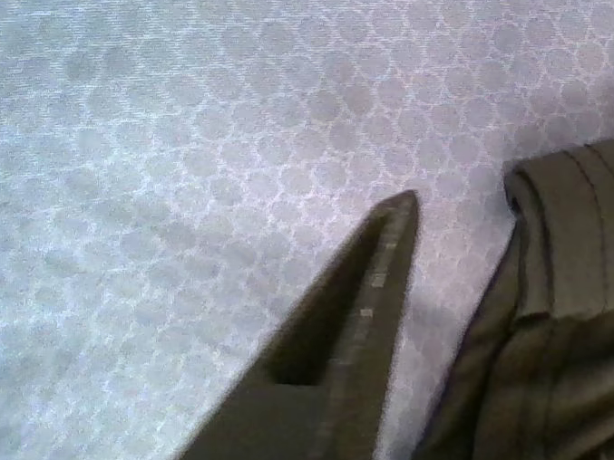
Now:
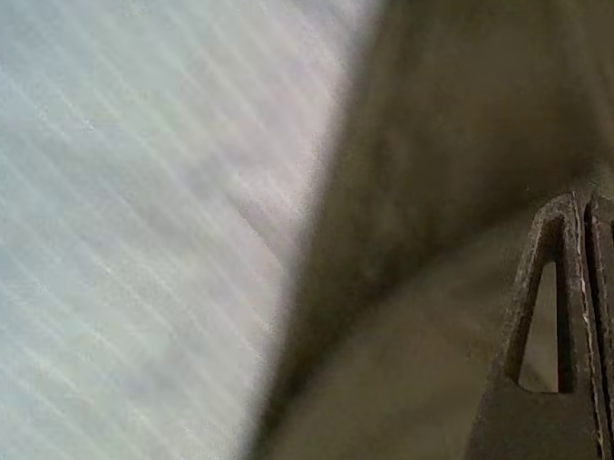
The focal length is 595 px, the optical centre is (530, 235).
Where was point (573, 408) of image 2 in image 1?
on the gripper
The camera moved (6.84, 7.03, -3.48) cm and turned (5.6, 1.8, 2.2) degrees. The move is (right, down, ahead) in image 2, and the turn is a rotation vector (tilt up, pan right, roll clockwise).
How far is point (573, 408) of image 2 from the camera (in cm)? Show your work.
Match in image 1: it moves with the camera, so can't triangulate
Depth ≈ 8.0 cm
